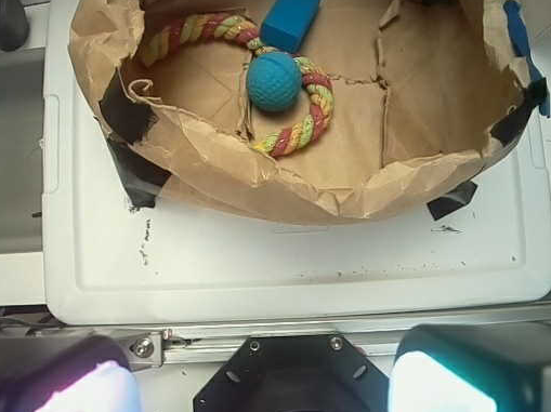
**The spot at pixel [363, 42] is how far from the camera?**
11.7 inches

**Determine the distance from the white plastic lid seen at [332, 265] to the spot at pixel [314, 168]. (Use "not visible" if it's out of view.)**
3.0 inches

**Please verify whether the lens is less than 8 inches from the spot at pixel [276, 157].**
no

